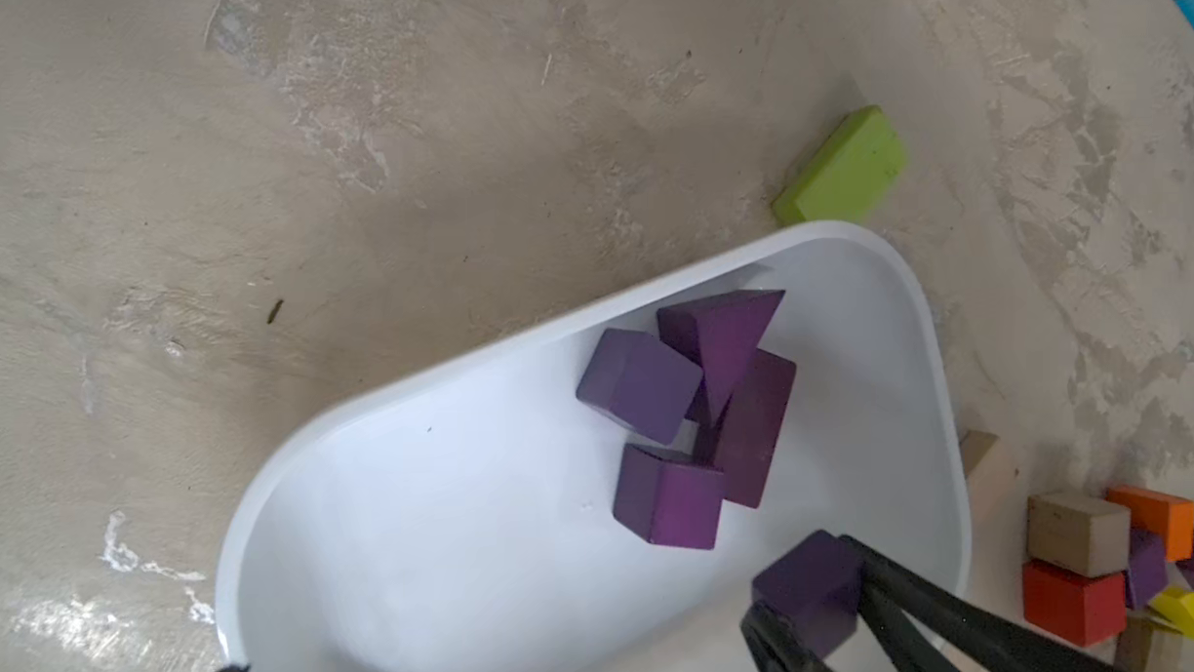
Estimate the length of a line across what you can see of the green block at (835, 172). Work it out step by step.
Real size ≈ 3.4 cm
Edge pixels: (814, 153), (875, 207)
Apparent size = √((875 - 814)² + (207 - 153)²) = 81 px
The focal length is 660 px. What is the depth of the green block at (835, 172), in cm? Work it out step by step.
Distance from the camera = focal length × real size / apparent size = 660 × 3.4 / 81 = 27.7 cm
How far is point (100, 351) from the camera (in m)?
0.204
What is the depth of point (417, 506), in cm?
23.5
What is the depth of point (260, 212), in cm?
21.6
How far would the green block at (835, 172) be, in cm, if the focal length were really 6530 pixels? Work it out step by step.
Distance from the camera = focal length × real size / apparent size = 6530 × 3.4 / 81 = 274.1 cm
